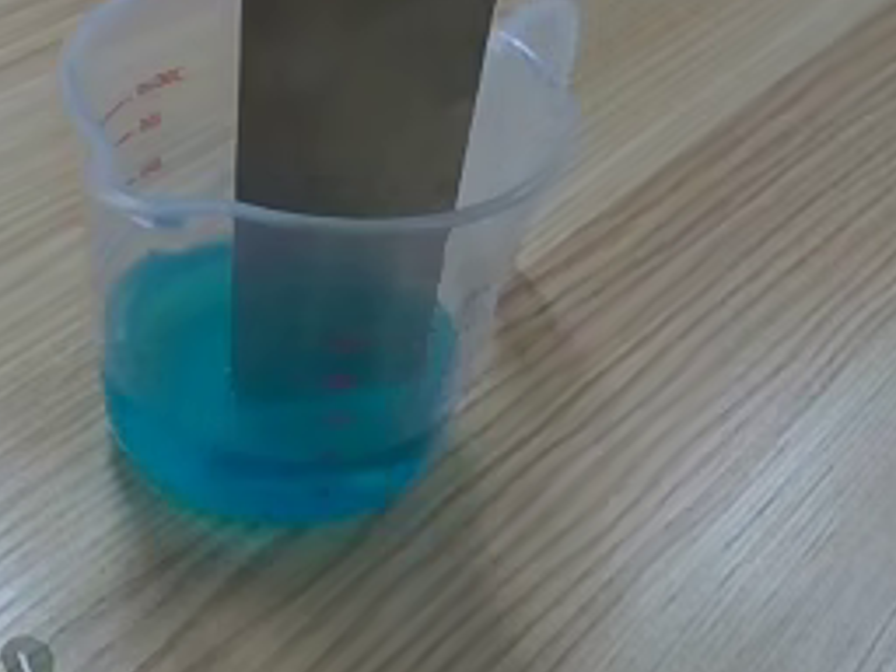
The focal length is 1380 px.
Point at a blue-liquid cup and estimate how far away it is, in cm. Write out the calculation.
Location: (292, 358)
Edges: (91, 232), (513, 268)
Size in pixels = sqrt((513 - 91)^2 + (268 - 232)^2) = 424 px
Physical size: about 7.9 cm
Depth = focal length * physical size / size in pixels = 1380 * 7.9 / 424 = 25.7 cm
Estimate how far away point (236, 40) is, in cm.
29.1
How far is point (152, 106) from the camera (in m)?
0.285
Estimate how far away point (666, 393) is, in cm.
33.5
